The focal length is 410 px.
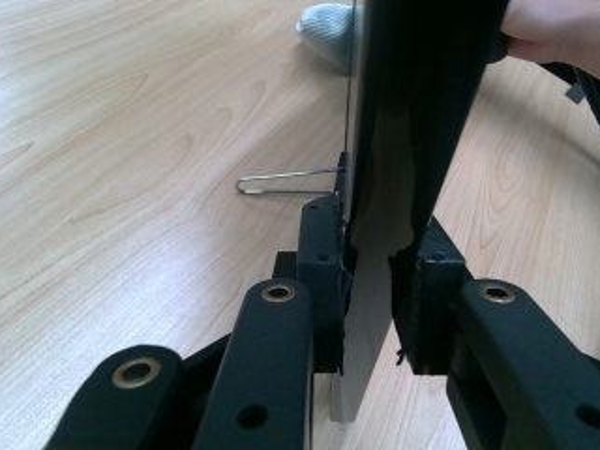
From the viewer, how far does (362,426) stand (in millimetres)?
216

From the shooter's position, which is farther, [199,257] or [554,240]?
[554,240]

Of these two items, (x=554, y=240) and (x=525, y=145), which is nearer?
(x=554, y=240)

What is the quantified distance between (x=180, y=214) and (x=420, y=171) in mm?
213

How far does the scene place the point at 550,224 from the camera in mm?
348

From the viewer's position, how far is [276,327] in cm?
6.6

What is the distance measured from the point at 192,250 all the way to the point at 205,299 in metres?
0.03

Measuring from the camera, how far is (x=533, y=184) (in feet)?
1.22

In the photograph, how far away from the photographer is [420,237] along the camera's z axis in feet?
0.25

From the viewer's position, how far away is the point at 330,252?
8.5cm

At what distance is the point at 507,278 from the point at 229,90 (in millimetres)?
260

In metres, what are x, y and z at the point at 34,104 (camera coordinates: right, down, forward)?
(-0.171, -0.078, 0.270)

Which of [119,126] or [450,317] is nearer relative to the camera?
[450,317]

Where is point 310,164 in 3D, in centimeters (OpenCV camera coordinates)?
(0.8, -4.6, 30.8)

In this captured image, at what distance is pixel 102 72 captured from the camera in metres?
0.30

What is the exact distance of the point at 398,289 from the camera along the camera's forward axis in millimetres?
87

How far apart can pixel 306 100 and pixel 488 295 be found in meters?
0.30

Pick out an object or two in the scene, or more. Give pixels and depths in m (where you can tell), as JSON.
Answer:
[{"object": "wire stand", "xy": [285, 184]}, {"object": "board", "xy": [374, 272], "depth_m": 0.085}, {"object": "table", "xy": [64, 169], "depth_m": 0.251}]
